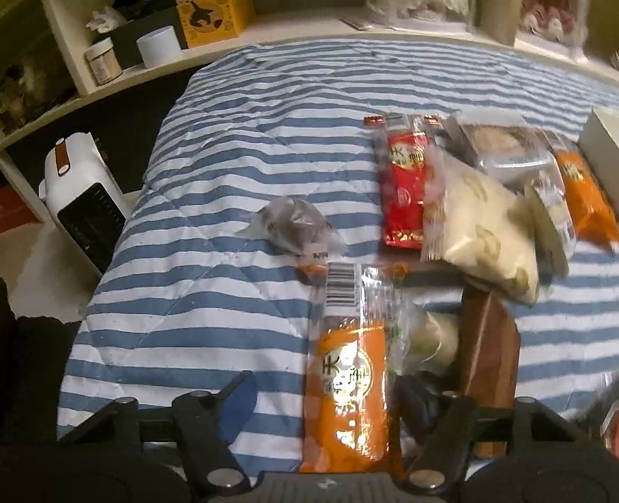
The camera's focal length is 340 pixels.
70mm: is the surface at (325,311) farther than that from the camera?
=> yes
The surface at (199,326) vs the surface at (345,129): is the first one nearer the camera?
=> yes
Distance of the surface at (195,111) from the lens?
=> 330mm
